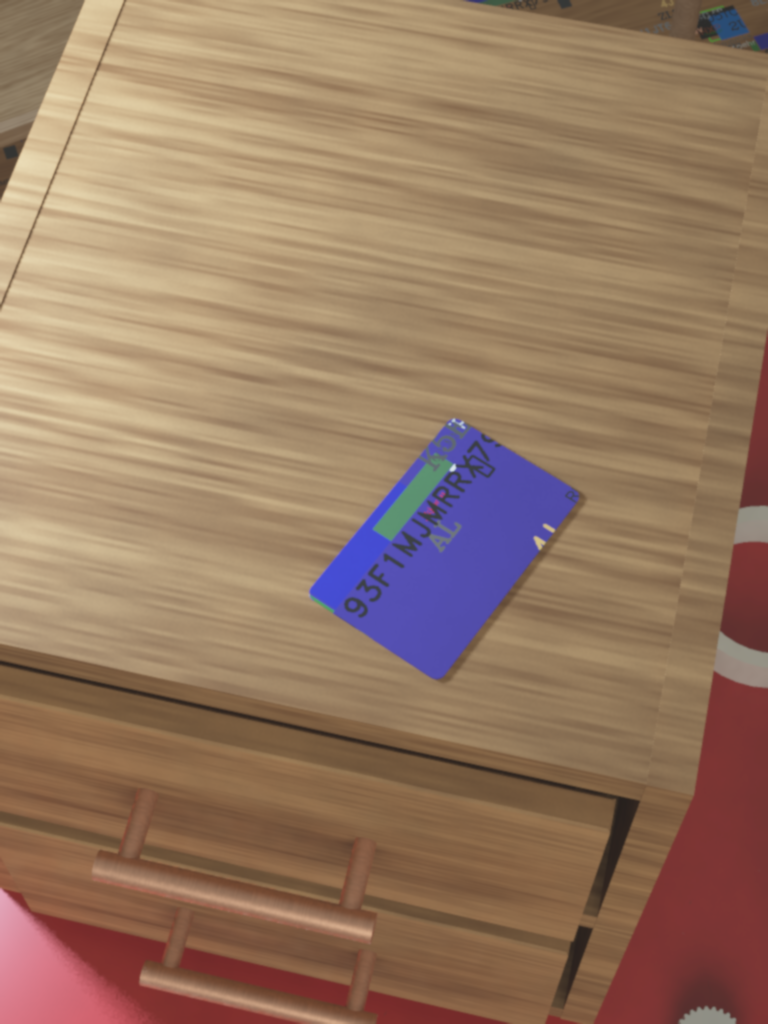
far object the card at pixel x=444, y=548 vs the point at x=156, y=903: point at x=156, y=903
closer to camera (the point at x=473, y=977 vs the point at x=704, y=777): point at x=473, y=977
measured depth of the point at x=59, y=831 (cm): 73.7
